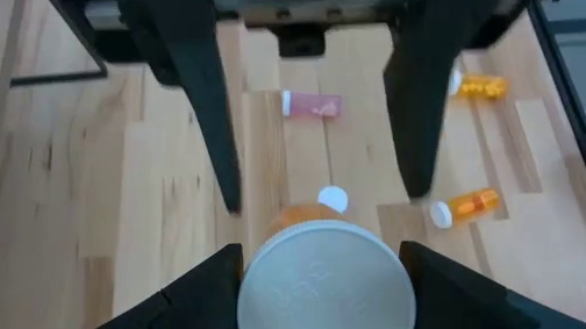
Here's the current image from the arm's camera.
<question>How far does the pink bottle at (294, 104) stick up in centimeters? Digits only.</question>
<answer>2</answer>
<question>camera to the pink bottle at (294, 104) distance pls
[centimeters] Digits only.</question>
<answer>42</answer>
